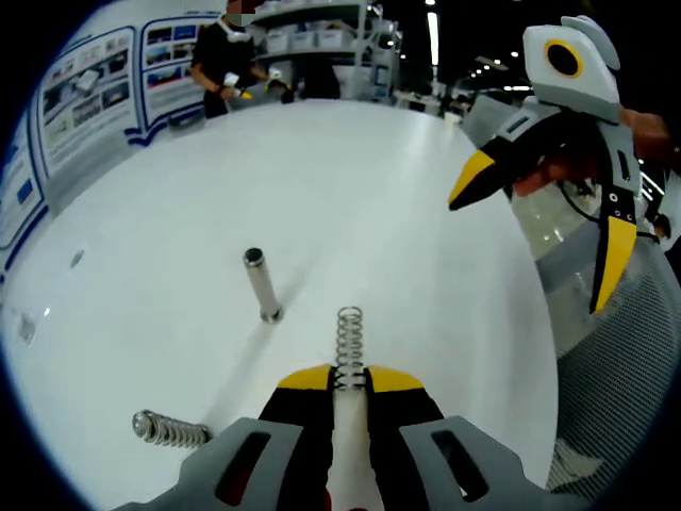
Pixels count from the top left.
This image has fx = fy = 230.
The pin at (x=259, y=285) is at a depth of 11.9 cm.
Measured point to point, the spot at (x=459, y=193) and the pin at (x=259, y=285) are 13.7 cm apart.
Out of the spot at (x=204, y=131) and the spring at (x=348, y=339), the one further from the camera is the spot at (x=204, y=131).
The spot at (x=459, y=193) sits 13.2 cm from the camera.
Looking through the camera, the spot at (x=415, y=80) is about 389.8 cm away.
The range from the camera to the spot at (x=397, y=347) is 13.9 cm.
